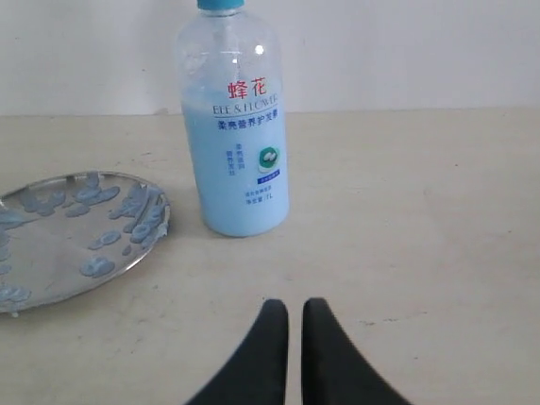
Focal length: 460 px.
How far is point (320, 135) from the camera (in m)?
0.620
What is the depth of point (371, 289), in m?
0.376
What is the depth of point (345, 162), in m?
0.553
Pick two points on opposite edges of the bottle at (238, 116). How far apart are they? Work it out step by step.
True span ≈ 8.3 cm
Edges: (184, 121), (283, 113)
Span in the image = √((283 − 184)² + (121 − 113)²) = 99 px
